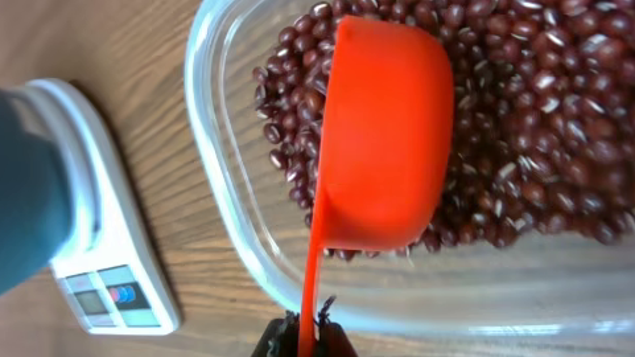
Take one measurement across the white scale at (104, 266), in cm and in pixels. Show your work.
True span ≈ 21.3 cm
Edges: (34, 81), (131, 334)
Span in pixels = √((131 − 34)² + (334 − 81)²) = 271 px
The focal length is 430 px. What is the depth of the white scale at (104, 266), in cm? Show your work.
Depth = focal length × true span ÷ span in pixels = 430 × 21.3 ÷ 271 = 33.8 cm
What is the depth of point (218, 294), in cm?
29.5
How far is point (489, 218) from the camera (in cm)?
13.2
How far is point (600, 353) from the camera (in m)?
0.159
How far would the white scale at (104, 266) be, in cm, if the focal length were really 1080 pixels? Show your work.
Depth = focal length × true span ÷ span in pixels = 1080 × 21.3 ÷ 271 = 84.9 cm
